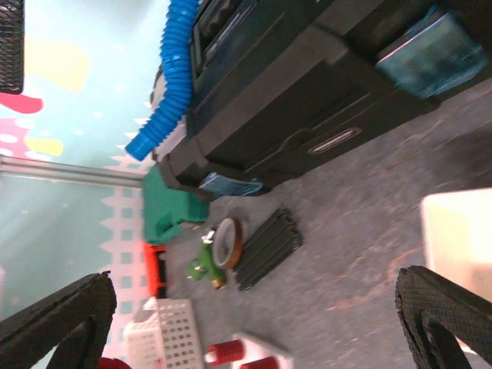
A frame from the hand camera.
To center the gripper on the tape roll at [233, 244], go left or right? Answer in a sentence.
With the gripper as reference, the tape roll at [233, 244] sits to the left.
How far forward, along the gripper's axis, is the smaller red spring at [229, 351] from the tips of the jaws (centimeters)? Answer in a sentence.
The along-axis distance from the fingertips to the smaller red spring at [229, 351] works out to 21.5 cm.
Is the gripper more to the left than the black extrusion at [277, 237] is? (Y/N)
Y.
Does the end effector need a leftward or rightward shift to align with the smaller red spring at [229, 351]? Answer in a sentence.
Relative to the end effector, the smaller red spring at [229, 351] falls on the left.
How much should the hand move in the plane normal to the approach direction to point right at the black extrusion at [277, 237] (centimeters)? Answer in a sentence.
The sideways and vertical offset from the gripper's axis to the black extrusion at [277, 237] is 4.3 cm right and 19.1 cm down.
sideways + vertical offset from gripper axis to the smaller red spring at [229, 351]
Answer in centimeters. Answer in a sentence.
The in-plane displacement from the gripper axis to the smaller red spring at [229, 351] amounts to 2.7 cm left and 35.8 cm down.
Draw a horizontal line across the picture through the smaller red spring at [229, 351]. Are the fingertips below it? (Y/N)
N.
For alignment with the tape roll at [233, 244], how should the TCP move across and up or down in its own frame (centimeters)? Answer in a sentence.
The in-plane displacement from the gripper axis to the tape roll at [233, 244] amounts to 2.4 cm left and 23.3 cm down.
